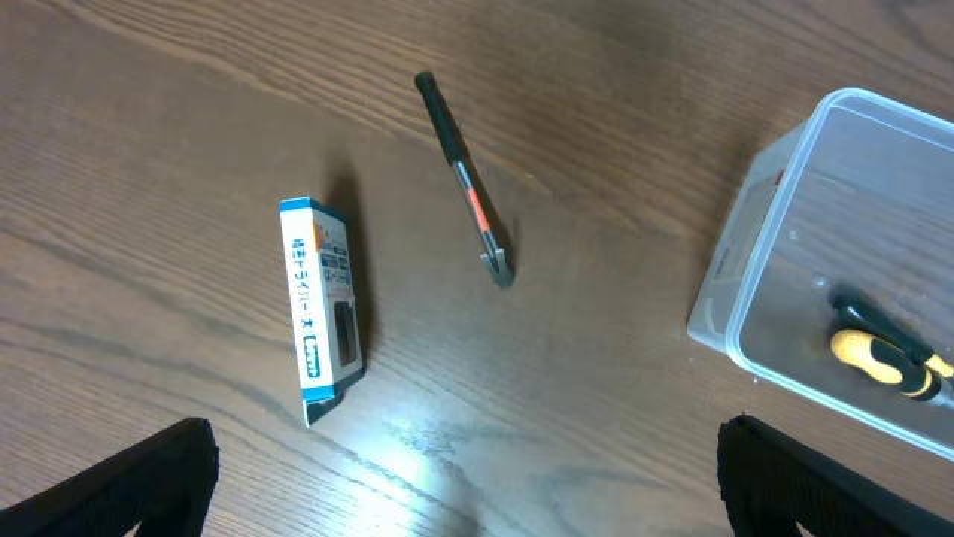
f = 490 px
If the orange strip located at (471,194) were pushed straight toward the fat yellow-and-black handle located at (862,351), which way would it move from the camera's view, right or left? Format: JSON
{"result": "right"}

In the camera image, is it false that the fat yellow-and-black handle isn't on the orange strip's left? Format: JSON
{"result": "no"}

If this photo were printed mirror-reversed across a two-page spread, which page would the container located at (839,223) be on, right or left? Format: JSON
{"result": "left"}

